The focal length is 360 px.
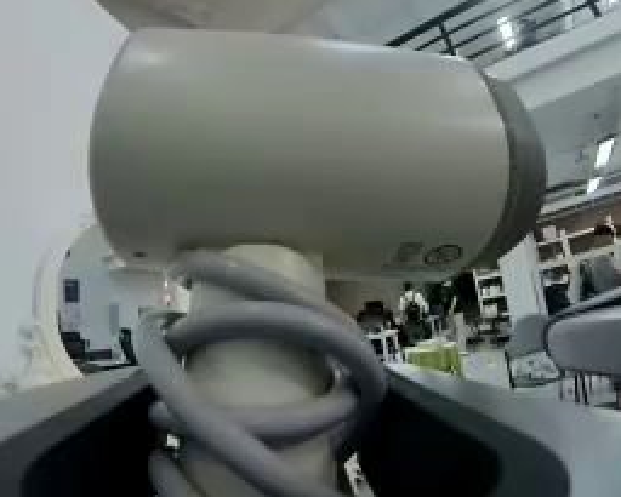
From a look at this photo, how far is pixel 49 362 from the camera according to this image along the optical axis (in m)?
0.890

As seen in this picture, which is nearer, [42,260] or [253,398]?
[253,398]

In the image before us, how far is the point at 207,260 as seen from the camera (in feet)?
0.300

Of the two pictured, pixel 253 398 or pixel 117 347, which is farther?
pixel 117 347

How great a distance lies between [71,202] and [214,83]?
1212mm

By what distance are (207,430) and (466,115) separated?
104 mm

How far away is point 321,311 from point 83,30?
1646 mm

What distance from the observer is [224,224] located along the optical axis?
9.3 cm

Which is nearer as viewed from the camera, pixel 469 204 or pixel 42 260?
pixel 469 204

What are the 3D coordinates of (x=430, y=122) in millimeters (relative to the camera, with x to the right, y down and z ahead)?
(34, -34, 96)

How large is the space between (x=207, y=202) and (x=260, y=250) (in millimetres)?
19

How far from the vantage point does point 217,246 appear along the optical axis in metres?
0.096

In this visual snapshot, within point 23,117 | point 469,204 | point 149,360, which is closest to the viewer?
point 149,360

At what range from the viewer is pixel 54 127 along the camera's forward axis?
1010mm

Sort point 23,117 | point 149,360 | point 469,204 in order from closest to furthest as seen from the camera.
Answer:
point 149,360
point 469,204
point 23,117

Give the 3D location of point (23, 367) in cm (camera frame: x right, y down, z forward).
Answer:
(-78.1, 36.2, 83.8)

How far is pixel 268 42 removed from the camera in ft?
0.295

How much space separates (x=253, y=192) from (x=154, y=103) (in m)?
0.033

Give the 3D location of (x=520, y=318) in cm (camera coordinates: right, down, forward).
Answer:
(146.5, 51.8, 246.3)

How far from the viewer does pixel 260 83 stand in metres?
0.085

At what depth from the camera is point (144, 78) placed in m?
0.079

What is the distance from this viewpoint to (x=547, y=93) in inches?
100.46
